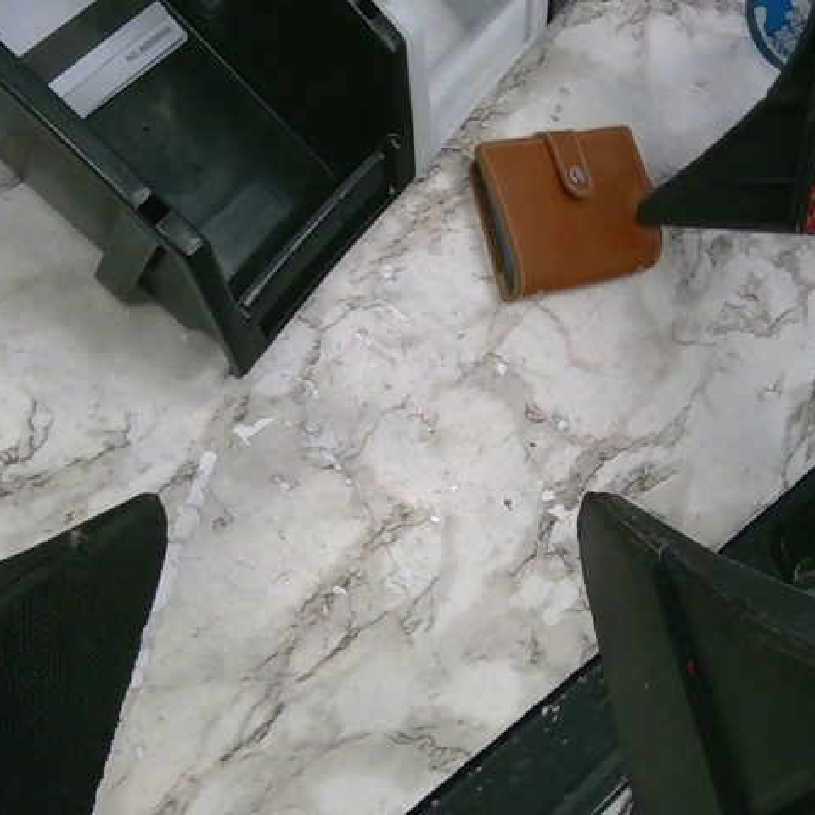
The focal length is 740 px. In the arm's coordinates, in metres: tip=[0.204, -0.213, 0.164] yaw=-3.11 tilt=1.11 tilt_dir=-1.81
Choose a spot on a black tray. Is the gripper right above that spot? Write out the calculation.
Black tray: pixel (228, 174)
Where the gripper would land: (191, 524)
Error right in the picture ≈ 0.006 m
Error up in the picture ≈ 0.143 m
Picture right, in the arm's axes = (cos(yaw), sin(yaw)) = (cos(-3.11), sin(-3.11)) = (-1.000, -0.032)
Picture up, in the arm's axes = (-sin(yaw), cos(yaw)) = (0.032, -1.000)
Move = error right × picture right + error up × picture up = 0.006 × (-1.000, -0.032) + 0.143 × (0.032, -1.000) = (-0.001, -0.143) m
New position = tip + move = (0.204, -0.213) + (-0.001, -0.143) = (0.203, -0.356) m
Distance to move = √((-0.001)² + (-0.143)²) = 0.143 m
Lined up (within 0.02 m)? 0.143 ≥ 0.02, so no
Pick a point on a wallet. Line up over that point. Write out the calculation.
Wallet: pixel (562, 185)
Where the gripper would land: (191, 524)
Error right in the picture ≈ 0.172 m
Error up in the picture ≈ 0.172 m
Picture right, in the arm's axes = (cos(yaw), sin(yaw)) = (cos(-3.11), sin(-3.11)) = (-1.000, -0.032)
Picture up, in the arm's axes = (-sin(yaw), cos(yaw)) = (0.032, -1.000)
Move = error right × picture right + error up × picture up = 0.172 × (-1.000, -0.032) + 0.172 × (0.032, -1.000) = (-0.166, -0.178) m
New position = tip + move = (0.204, -0.213) + (-0.166, -0.178) = (0.038, -0.391) m
Distance to move = √((-0.166)² + (-0.178)²) = 0.243 m
Lined up already (within 0.02 m)? 0.243 ≥ 0.02, so no
